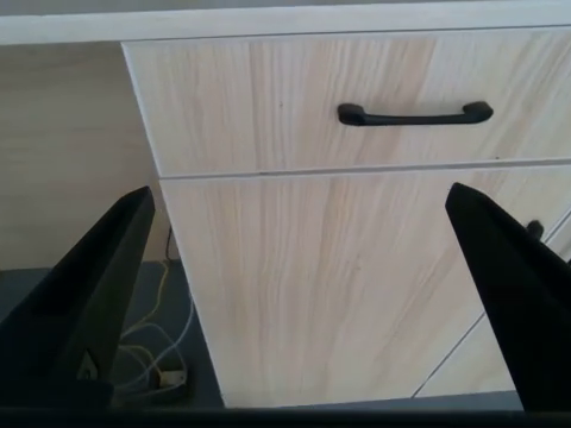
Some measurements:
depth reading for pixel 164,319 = 1190 millimeters
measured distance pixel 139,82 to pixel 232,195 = 140 millimeters
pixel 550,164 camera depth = 397 millimeters
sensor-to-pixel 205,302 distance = 541 millimeters
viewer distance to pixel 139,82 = 293 millimeters
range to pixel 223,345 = 655 millimeters
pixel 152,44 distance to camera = 273 millimeters
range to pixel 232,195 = 390 millimeters
